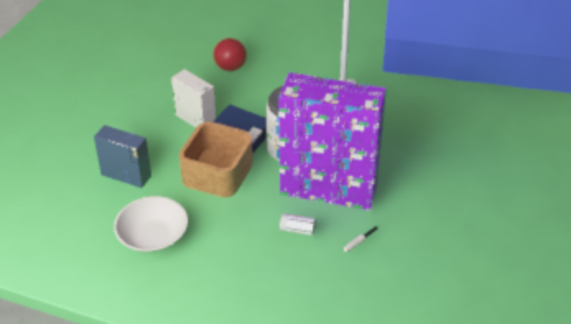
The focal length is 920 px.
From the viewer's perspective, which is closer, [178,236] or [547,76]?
[178,236]

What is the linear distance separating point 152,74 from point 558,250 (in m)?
0.778

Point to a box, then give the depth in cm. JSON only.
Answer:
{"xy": [329, 140], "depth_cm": 136.7}

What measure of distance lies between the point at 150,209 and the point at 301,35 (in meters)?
0.515

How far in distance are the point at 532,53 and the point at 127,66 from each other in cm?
72.7

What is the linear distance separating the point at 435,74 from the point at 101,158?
1.828 feet

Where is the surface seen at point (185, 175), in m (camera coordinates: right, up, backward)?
(-0.155, -0.020, -1.473)

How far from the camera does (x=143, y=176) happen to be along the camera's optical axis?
1.482 metres

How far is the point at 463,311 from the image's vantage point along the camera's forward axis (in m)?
1.314

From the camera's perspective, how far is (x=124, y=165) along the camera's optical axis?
1.467 m

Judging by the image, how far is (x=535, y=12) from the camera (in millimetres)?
1388

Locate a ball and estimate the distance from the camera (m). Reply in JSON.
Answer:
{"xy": [229, 55], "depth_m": 1.651}

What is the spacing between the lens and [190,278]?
1.363 metres

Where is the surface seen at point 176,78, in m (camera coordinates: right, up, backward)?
(-0.178, 0.140, -1.549)

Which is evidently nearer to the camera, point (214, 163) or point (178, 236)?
point (178, 236)

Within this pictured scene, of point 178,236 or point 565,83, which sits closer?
point 178,236

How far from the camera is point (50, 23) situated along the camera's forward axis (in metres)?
1.794

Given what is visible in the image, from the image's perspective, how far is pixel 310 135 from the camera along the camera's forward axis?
1370 mm

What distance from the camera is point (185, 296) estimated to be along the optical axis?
134.1cm

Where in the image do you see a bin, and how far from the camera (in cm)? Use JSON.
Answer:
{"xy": [216, 152], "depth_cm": 154.2}
